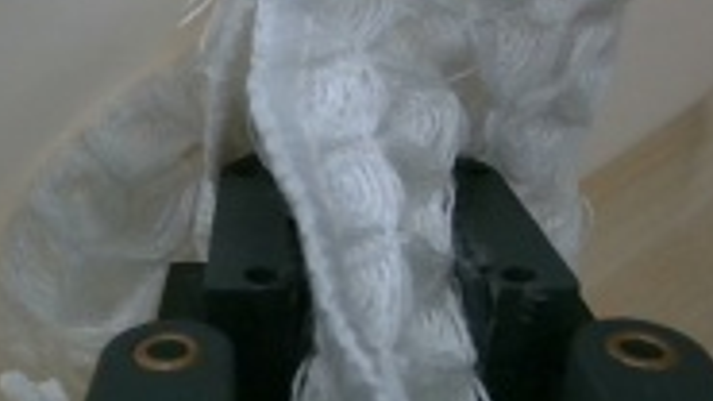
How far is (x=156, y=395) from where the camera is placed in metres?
0.066

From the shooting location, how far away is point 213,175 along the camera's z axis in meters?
0.103

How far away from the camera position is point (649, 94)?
23.2cm

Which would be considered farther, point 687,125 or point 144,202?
point 687,125

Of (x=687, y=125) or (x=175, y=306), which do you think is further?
(x=687, y=125)

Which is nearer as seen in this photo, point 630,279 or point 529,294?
point 529,294

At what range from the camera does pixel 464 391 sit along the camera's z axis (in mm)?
81

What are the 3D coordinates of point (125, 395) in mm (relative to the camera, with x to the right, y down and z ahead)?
(-18, 15, 66)

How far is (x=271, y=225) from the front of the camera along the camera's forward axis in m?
0.087

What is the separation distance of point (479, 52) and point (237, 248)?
4.0 centimetres

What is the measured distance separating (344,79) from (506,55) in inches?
0.94

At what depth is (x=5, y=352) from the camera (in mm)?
135

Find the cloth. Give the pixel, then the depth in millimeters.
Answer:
(433, 59), 99 millimeters

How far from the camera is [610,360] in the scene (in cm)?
7.3

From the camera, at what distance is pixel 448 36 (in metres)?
0.099

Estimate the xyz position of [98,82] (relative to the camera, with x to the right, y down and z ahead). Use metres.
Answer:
(-0.031, -0.014, 0.099)

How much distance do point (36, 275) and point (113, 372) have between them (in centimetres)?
5.8
